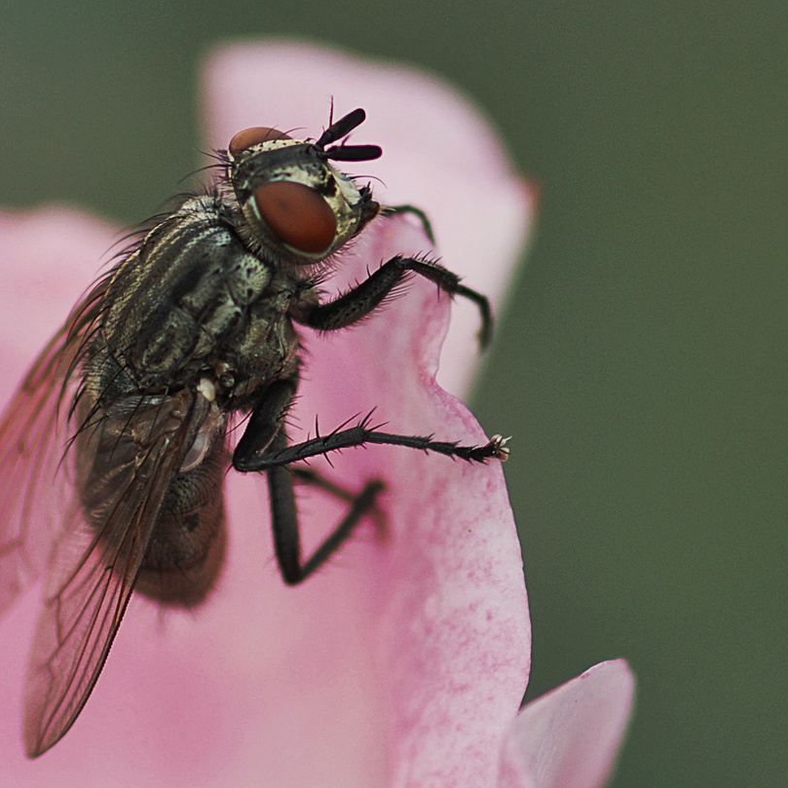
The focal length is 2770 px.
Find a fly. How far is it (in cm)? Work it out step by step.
Location: (169, 413)
Endpoints: (27, 749), (363, 115)
Span in pixels = √((363 - 27)² + (749 - 115)²) = 718 px
Actual span ≈ 1.2 cm
Distance from the camera = focal length × actual span / span in pixels = 2770 × 1.2 / 718 = 4.6 cm
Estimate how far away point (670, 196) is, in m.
0.060
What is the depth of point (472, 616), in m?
0.037
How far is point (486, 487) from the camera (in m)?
0.037
